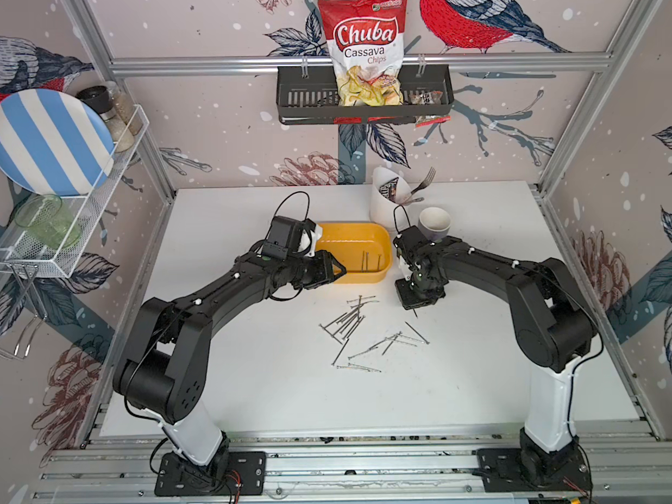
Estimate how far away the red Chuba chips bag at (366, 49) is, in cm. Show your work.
True span ≈ 16.4 cm
Edges: (328, 49), (404, 49)
Span in pixels = 404 - 328 = 76 px
Focal length ≈ 390 px
Distance = focal length * true span / span in pixels = 390 * 16.4 / 76 = 84.2 cm
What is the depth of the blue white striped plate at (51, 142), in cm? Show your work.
True span ≈ 19.3 cm
Edges: (28, 188), (74, 97)
Span in pixels = sqrt((74 - 28)^2 + (188 - 97)^2) = 102 px
Distance = focal length * true span / span in pixels = 390 * 19.3 / 102 = 73.8 cm
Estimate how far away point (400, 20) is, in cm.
81.8
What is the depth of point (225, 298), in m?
0.556
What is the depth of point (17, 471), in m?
0.760
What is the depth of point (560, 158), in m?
1.169
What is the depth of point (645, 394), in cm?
89.1
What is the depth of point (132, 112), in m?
0.890
